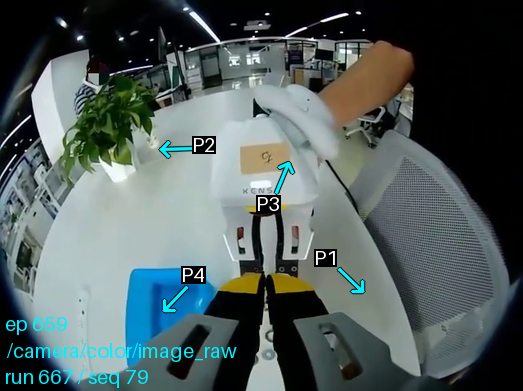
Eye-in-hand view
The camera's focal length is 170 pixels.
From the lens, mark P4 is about 0.179m away.
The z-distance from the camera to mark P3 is 0.084m.
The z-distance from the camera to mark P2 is 0.560m.
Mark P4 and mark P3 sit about 0.263m from each other.
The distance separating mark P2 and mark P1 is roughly 0.719m.
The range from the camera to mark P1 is 0.189m.
